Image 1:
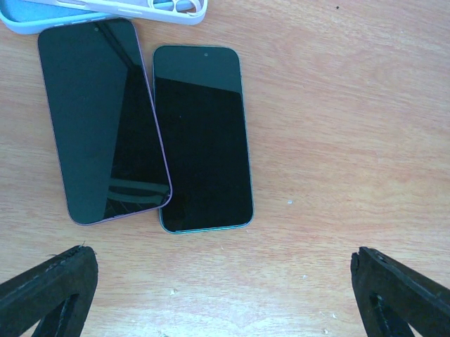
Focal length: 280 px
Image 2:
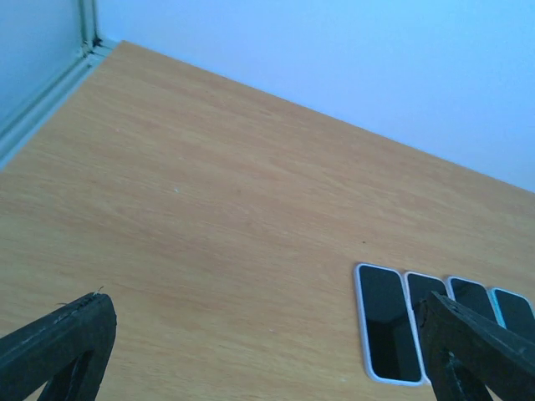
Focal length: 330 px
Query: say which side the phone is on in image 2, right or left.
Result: right
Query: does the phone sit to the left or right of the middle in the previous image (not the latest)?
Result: left
